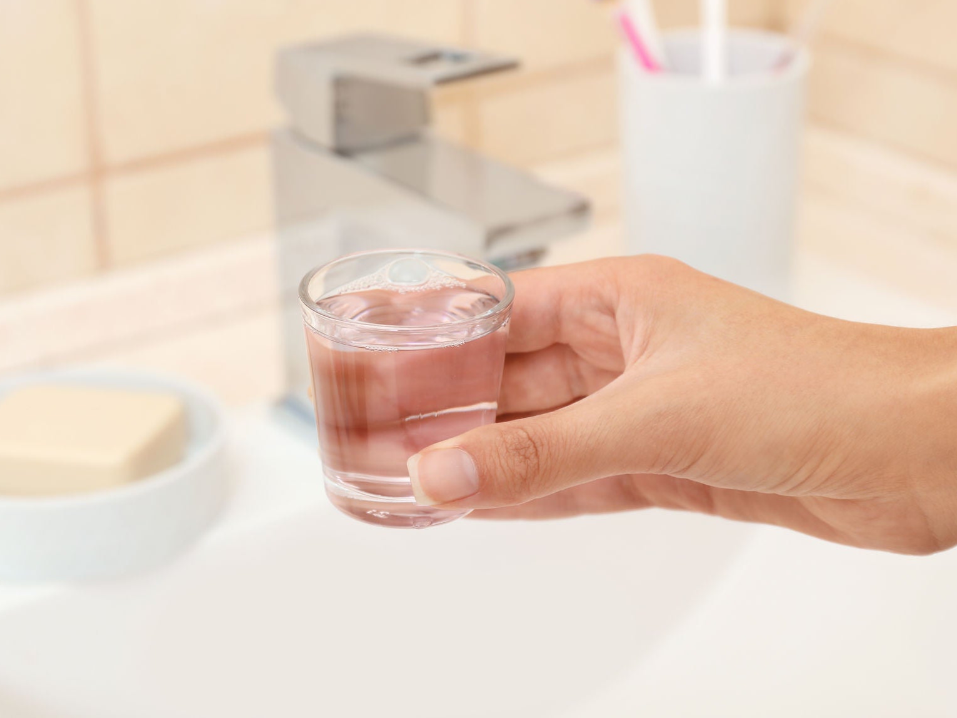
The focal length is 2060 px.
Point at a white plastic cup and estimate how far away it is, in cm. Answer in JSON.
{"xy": [716, 157], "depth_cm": 79.8}
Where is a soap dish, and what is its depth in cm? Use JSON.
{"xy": [79, 516], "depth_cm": 69.2}
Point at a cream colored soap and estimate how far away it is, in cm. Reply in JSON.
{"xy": [68, 439], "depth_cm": 71.1}
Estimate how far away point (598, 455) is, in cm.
57.9
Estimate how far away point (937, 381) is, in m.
0.602
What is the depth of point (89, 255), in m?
0.834
